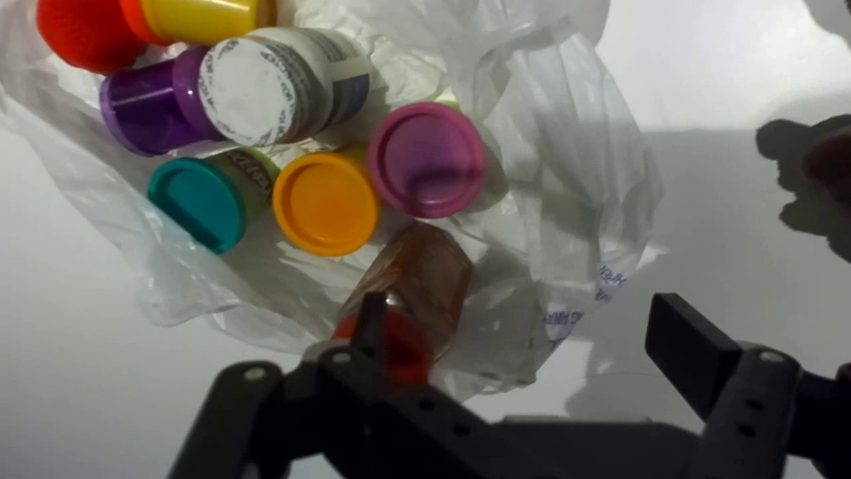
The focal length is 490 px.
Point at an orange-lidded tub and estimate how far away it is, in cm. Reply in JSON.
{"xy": [326, 204], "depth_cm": 23.3}
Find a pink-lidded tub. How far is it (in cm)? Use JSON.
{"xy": [428, 159], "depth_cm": 21.2}
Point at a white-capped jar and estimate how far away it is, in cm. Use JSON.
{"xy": [249, 90], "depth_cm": 18.1}
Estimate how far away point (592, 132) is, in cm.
20.6
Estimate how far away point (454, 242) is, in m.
0.273
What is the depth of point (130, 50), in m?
0.250
